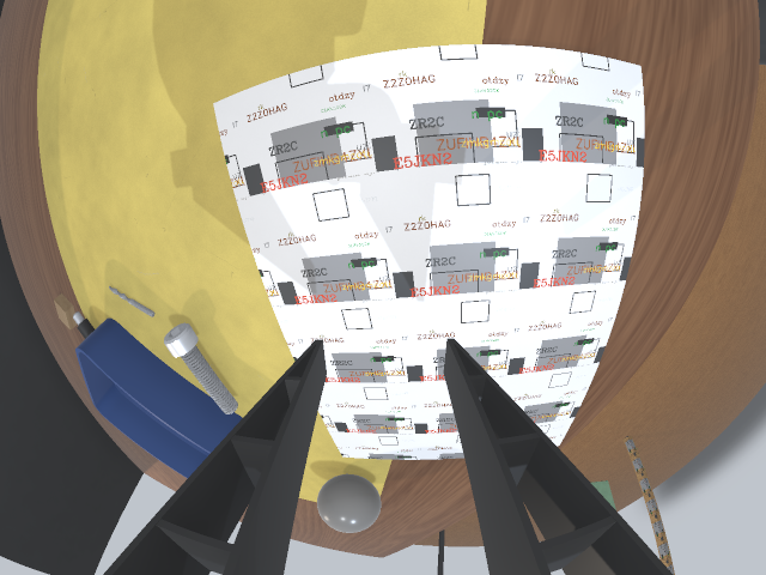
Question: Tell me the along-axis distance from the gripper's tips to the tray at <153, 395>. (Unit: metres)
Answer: 0.047m.

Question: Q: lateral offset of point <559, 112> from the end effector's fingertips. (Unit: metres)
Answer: Right 0.076m.

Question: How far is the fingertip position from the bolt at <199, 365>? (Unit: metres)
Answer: 0.155m.

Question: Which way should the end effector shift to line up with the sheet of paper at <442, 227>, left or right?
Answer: Right.

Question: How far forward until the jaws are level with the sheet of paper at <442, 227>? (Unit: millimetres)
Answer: 29mm.

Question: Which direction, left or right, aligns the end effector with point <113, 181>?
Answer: Left.

